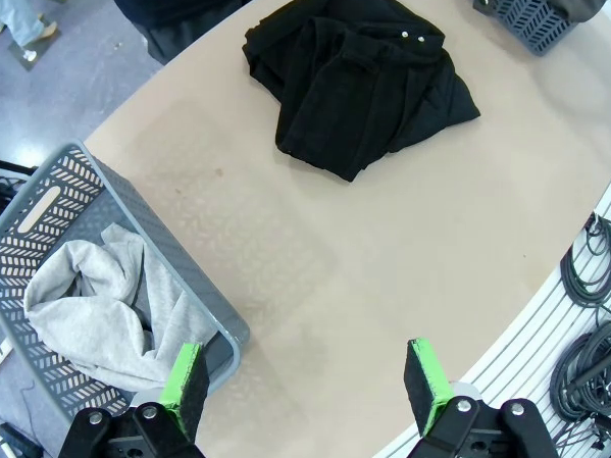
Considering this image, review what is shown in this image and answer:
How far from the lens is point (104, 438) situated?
0.079 meters

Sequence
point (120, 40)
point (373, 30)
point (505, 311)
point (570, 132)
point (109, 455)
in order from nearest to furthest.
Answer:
point (109, 455), point (373, 30), point (505, 311), point (570, 132), point (120, 40)

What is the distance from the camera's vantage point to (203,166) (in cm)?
46.2

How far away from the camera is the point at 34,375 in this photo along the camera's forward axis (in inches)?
12.08

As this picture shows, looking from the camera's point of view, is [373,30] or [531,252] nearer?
[373,30]

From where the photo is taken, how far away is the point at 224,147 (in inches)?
18.29

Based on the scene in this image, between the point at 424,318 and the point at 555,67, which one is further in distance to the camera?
the point at 555,67

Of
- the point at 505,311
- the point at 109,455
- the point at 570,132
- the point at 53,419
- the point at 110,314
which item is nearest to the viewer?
the point at 109,455

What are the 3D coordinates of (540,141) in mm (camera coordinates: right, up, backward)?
(348, 130, -461)

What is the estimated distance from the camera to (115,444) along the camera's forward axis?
0.265 ft

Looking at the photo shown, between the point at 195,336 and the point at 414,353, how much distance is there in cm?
31.4

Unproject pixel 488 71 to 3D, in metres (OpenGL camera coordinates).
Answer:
(0.275, 0.236, -0.474)

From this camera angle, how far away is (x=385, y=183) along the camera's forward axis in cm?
45.5

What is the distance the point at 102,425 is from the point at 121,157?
0.461 m

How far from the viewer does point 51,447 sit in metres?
1.215

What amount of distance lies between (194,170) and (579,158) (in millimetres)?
574

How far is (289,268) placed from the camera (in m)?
0.445

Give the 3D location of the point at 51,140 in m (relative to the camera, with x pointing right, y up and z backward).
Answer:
(-1.185, 0.419, -1.406)

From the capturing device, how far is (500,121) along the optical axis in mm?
464

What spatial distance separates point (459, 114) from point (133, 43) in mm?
1610

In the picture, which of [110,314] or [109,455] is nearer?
[109,455]

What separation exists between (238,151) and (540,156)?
43.0 cm
